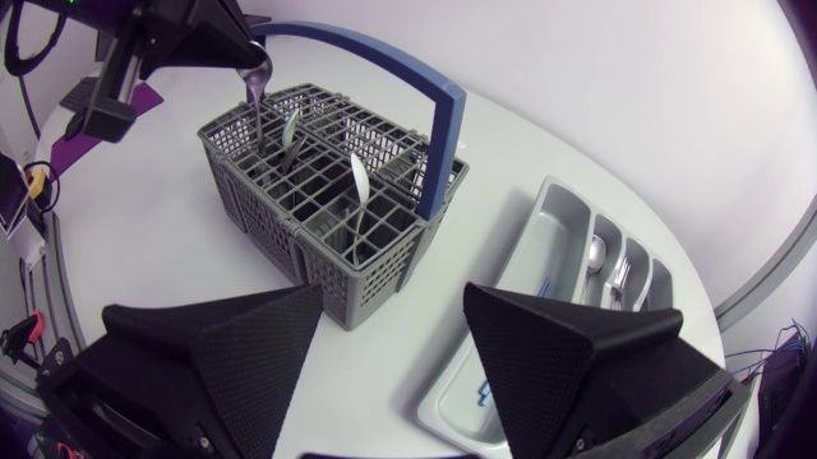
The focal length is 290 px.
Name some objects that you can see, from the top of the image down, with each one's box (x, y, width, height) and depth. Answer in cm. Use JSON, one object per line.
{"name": "gray cutlery basket", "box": [198, 84, 270, 246], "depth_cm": 17.9}
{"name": "gray cutlery tray", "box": [417, 176, 256, 283], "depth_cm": 36.8}
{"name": "metal fork", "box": [610, 258, 21, 53], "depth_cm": 32.5}

